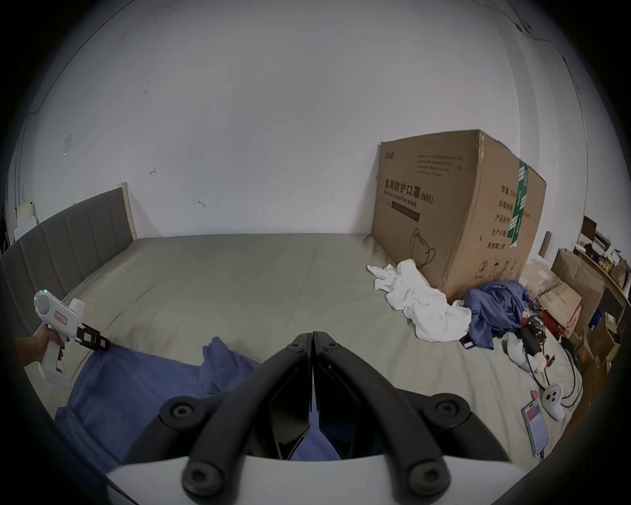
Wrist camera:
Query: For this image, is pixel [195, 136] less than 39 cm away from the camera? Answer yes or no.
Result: No.
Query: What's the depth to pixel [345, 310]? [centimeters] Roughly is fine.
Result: Around 46 cm.
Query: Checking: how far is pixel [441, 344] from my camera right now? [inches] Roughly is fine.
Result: Around 13 in.
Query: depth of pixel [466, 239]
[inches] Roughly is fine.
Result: Around 15 in.
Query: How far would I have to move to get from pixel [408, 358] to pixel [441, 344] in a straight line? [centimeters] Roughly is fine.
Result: Around 10 cm.
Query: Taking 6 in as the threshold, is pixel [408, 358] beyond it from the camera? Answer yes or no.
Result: Yes.
